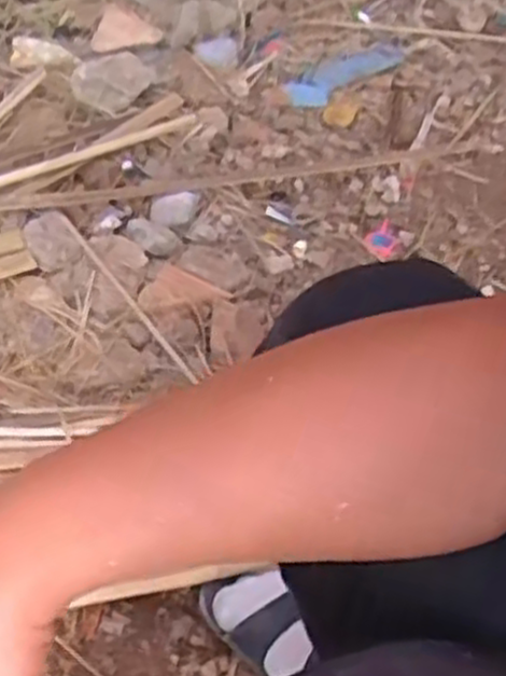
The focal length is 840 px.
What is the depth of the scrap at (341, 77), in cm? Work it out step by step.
Opposite edges: (291, 105), (396, 47)
Real span ≈ 15.9 cm
Span in pixels = √((396 - 291)² + (105 - 47)²) = 120 px
Distance from the camera = focal length × real span / span in pixels = 840 × 15.9 / 120 = 111.3 cm
